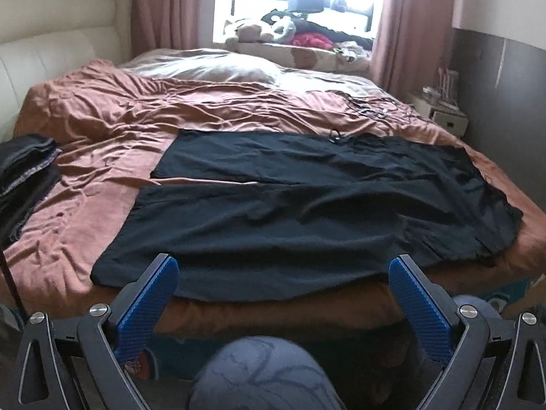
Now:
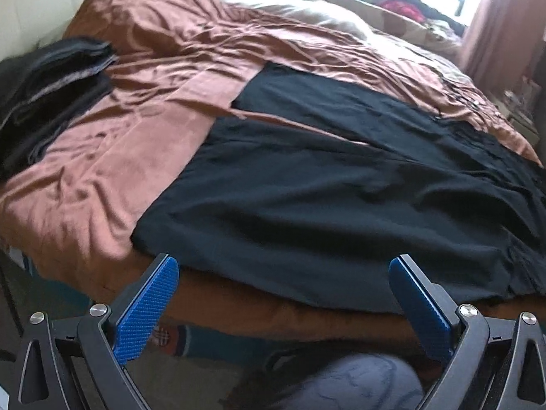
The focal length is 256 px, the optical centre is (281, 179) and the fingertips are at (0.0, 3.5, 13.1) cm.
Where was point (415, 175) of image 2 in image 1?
[297, 196]
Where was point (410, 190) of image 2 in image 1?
[295, 208]
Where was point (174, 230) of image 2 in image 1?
[117, 269]
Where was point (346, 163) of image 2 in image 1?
[236, 201]
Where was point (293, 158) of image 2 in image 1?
[195, 206]
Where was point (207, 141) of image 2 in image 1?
[134, 207]
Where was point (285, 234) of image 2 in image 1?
[189, 259]
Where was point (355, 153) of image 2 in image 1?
[244, 192]
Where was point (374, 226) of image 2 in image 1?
[259, 242]
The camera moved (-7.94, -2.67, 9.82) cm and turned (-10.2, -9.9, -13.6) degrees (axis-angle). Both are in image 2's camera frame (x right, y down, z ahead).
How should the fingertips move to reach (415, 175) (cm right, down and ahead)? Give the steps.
In image 1: (297, 196)
Lens distortion: too large to triangulate
Depth by eye ~ 30.3 cm
Right of the camera ~ 17.6 cm
Down from the camera ~ -0.6 cm
Offset = (right, down, depth) - fingertips = (17.6, -0.6, 30.3) - (0.0, 3.5, 13.1) = (17.6, -4.1, 17.2) cm
Between the fingers? no
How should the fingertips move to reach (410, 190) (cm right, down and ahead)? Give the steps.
In image 1: (295, 208)
Lens distortion: too large to triangulate
Depth by eye ~ 28.9 cm
Right of the camera ~ 16.1 cm
Down from the camera ~ 1.3 cm
Offset = (right, down, depth) - fingertips = (16.1, 1.3, 28.9) - (0.0, 3.5, 13.1) = (16.1, -2.2, 15.8) cm
Between the fingers? no
